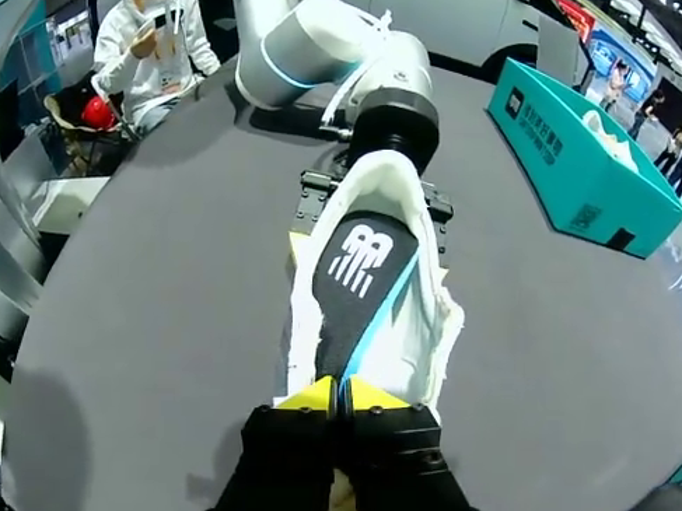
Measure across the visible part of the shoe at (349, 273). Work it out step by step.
Real span: about 7.8 cm
Edges: (296, 267), (443, 285)
Span in pixels = sqrt((443 - 296)^2 + (285 - 267)^2) = 148 px
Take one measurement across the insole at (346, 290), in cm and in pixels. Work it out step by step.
Real span: about 4.7 cm
Edges: (314, 273), (389, 314)
Span in pixels = sqrt((389 - 314)^2 + (314 - 273)^2) = 85 px
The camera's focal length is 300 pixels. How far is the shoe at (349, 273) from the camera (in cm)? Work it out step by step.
Depth = focal length * real span / span in pixels = 300 * 7.8 / 148 = 15.8 cm
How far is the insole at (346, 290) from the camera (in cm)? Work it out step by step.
Depth = focal length * real span / span in pixels = 300 * 4.7 / 85 = 16.6 cm
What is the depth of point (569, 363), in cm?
22.2
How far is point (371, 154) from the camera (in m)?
0.155
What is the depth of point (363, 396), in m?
0.100
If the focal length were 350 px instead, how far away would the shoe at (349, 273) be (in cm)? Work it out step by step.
Depth = focal length * real span / span in pixels = 350 * 7.8 / 148 = 18.4 cm
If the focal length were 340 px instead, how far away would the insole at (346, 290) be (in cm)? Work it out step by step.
Depth = focal length * real span / span in pixels = 340 * 4.7 / 85 = 18.8 cm
